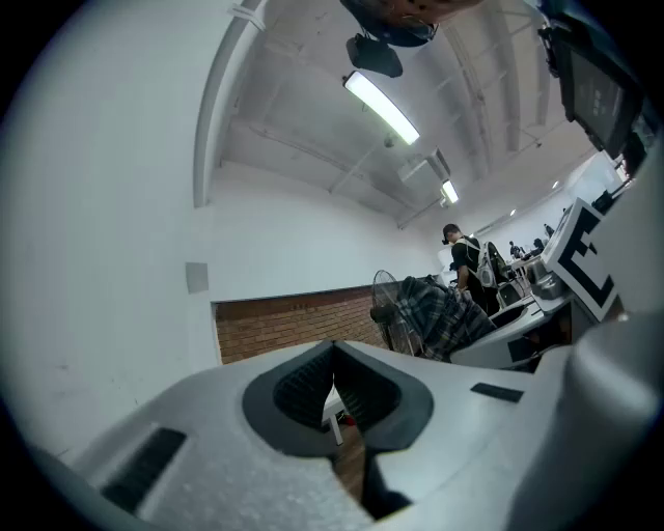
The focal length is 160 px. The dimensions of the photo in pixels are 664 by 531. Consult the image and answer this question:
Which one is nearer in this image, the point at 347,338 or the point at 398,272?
the point at 347,338

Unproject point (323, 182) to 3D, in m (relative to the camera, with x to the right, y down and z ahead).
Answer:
(-0.160, -1.384, 2.398)

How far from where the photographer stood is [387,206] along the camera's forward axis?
11.497 ft

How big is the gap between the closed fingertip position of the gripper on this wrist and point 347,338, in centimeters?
183.4

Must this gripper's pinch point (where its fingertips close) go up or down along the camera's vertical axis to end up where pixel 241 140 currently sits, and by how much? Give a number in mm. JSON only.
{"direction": "up", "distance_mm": 1532}

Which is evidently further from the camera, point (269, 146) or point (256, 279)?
point (269, 146)

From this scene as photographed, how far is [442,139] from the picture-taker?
1875 millimetres

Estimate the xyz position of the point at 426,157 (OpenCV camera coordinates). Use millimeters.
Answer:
(1467, -1700, 1938)

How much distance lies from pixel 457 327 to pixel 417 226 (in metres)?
5.645

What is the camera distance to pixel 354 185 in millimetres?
2640

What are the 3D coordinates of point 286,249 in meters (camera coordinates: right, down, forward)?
(-0.479, -0.170, 1.586)

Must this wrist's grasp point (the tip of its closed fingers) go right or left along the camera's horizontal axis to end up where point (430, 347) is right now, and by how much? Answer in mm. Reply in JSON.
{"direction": "right", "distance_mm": 100}

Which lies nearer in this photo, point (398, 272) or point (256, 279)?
point (256, 279)

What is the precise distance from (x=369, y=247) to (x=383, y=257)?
35.2cm

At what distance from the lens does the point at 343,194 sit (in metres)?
2.780

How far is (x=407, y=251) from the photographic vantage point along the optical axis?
355.0cm

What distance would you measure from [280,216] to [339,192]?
4.798 ft

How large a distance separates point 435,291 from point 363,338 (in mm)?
1980

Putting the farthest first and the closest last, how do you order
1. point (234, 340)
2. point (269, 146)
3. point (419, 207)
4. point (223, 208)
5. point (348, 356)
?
point (419, 207) → point (269, 146) → point (223, 208) → point (234, 340) → point (348, 356)

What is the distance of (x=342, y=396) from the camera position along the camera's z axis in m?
0.085

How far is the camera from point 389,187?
2.897 m

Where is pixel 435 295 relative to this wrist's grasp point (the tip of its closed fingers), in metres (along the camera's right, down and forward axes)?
(0.107, -0.020, 0.046)

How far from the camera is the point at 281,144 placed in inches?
64.06

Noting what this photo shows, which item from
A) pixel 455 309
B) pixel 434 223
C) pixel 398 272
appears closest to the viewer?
pixel 455 309

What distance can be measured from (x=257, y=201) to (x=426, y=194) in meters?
2.997

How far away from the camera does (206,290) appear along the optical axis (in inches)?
37.52

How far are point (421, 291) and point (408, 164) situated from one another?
2.860 meters
